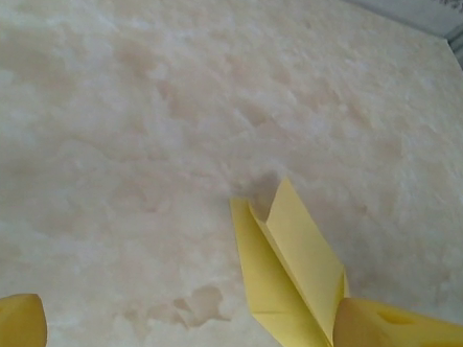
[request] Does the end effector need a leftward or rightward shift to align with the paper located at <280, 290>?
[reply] My answer: right.
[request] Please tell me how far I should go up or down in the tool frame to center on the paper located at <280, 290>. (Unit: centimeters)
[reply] Go 15.7 cm down.
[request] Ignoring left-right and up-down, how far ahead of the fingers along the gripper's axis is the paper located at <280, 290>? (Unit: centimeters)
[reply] The paper located at <280, 290>: 18.0 cm.
